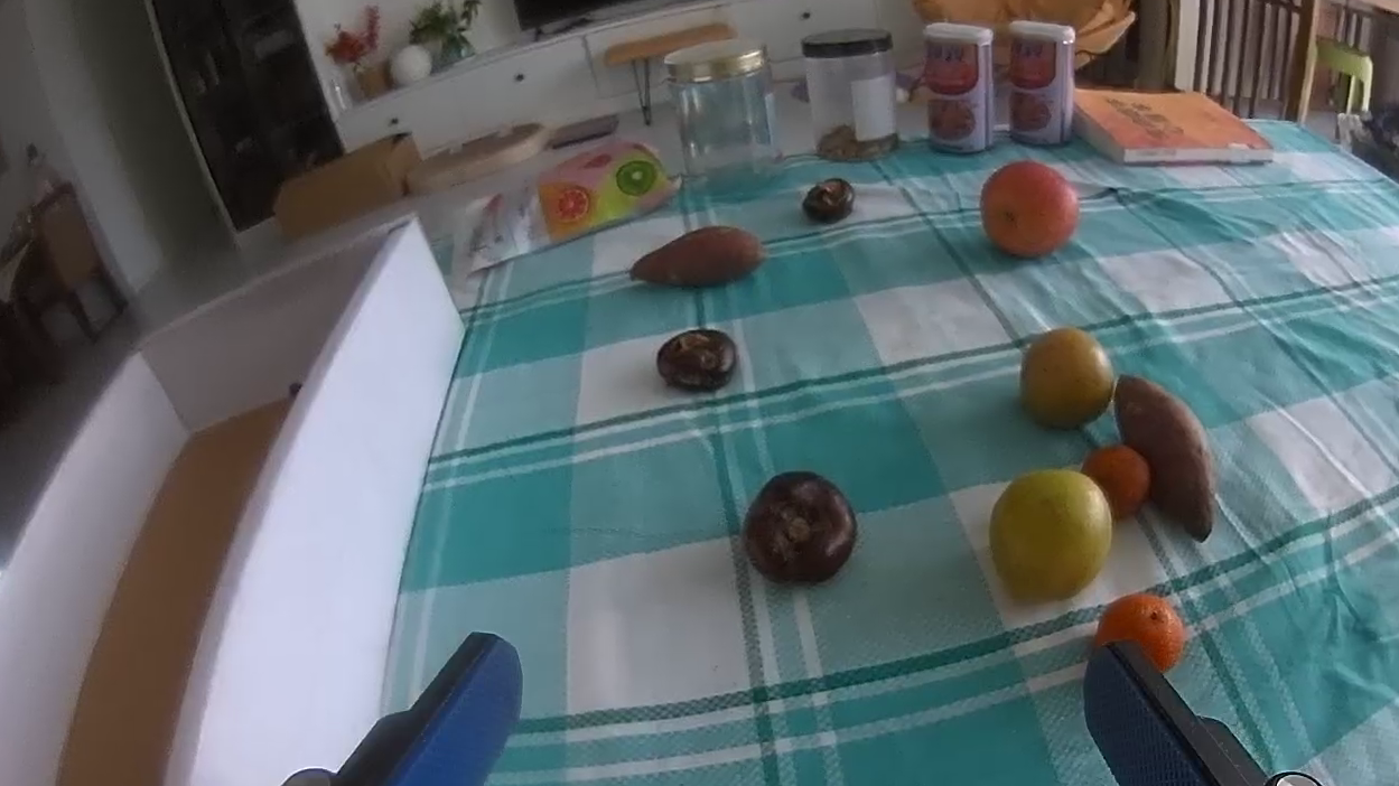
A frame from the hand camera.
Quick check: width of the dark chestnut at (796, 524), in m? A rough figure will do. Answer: 0.05
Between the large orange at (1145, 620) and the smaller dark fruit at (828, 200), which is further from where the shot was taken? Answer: smaller dark fruit
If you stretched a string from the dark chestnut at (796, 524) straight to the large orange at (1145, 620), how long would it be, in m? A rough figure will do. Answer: 0.14
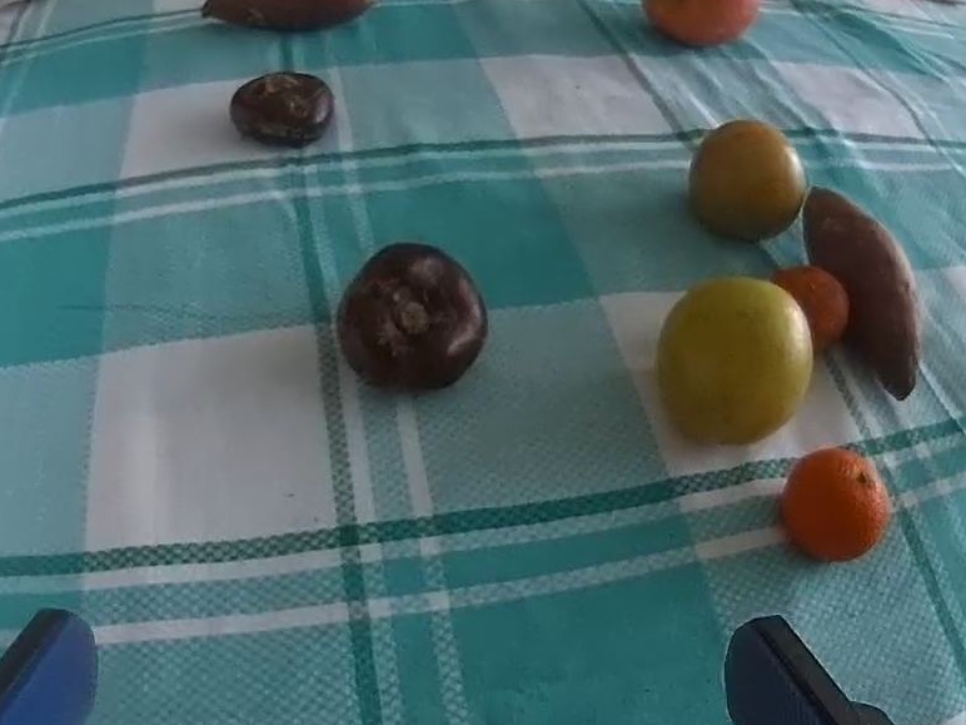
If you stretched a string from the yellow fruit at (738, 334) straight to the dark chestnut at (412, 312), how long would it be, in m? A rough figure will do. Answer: 0.10
